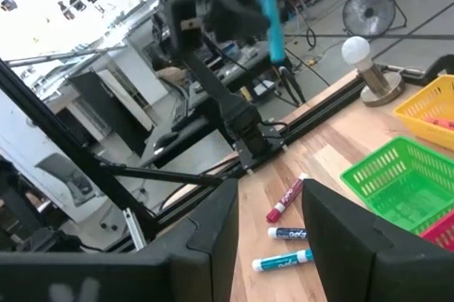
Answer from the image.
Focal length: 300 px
**Question:** Should a hand pushing the blue marker located at (299,257) toward the gripper rest on its right side, camera's view?
**Answer:** yes

**Question:** If the image were rotated 180 degrees, which side would the blue marker located at (299,257) be on, left or right?
**Answer:** left

**Question:** One statement says the green basket located at (411,183) is right of the image centre; another says it is left. Which should be accepted, the first or the second?
**Answer:** the first

